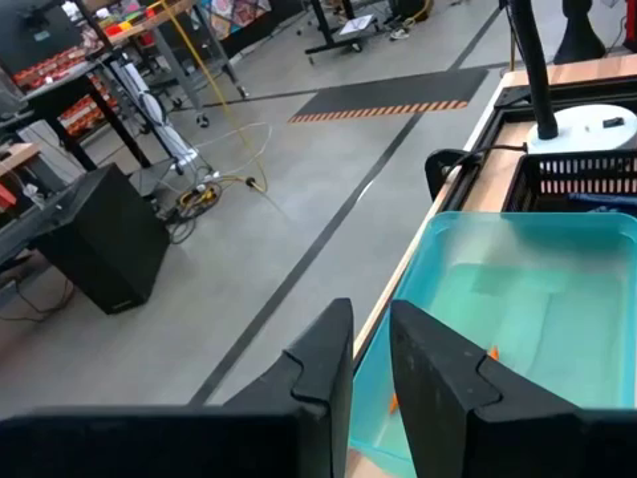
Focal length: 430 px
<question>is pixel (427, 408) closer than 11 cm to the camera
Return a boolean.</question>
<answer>true</answer>
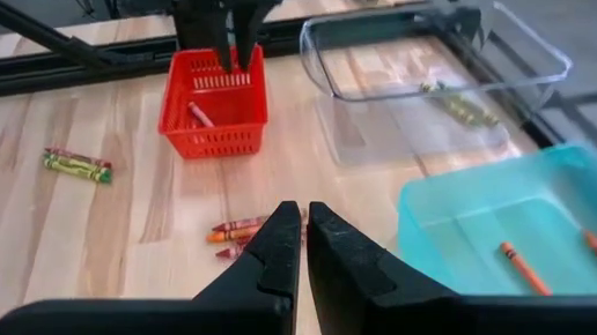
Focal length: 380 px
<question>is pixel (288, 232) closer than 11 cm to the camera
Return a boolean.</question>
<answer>true</answer>
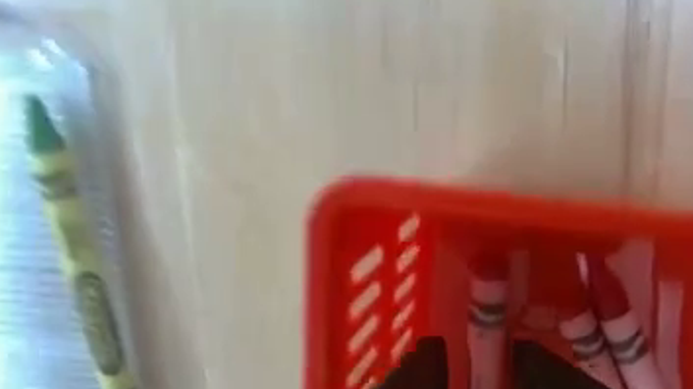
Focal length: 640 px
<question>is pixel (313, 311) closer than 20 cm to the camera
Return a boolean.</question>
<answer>true</answer>
